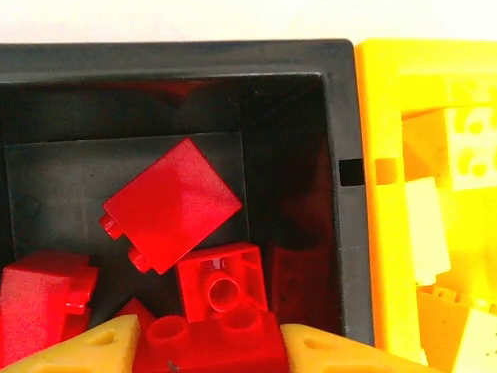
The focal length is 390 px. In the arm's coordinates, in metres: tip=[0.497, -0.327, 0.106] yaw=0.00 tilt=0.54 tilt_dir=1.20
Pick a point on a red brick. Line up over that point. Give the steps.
Red brick: at (208, 367)
Going straight down, the gripper lands at: (215, 342)
Gap right in the image ≈ -0.006 m
Gap up in the image ≈ 0.002 m
Image right, in the arm's axes = (cos(yaw), sin(yaw)) = (cos(0.00), sin(0.00)) = (1.000, 0.000)
Image up, in the arm's axes = (-sin(yaw), cos(yaw)) = (0.000, 1.000)
Move = gap right * image right + gap up * image up = -0.006 * (1.000, 0.000) + 0.002 * (0.000, 1.000) = (-0.006, 0.002) m
Goal = tip + move = (0.497, -0.327) + (-0.006, 0.002) = (0.491, -0.325) m
Distance to move = sqrt((-0.006)^2 + 0.002^2) = 0.006 m
Lined up before the move (within 0.02 m)? 0.006 < 0.02, so yes
